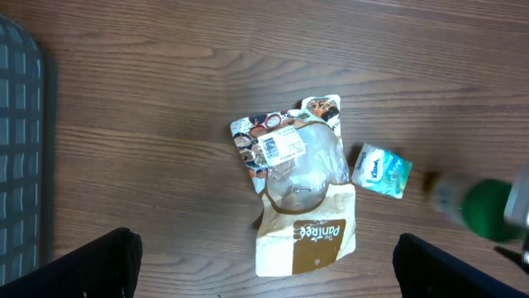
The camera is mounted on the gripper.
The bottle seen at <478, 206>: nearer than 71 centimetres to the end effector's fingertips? Yes
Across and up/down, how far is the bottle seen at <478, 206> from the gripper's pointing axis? Right by 22.6 centimetres, down by 10.5 centimetres
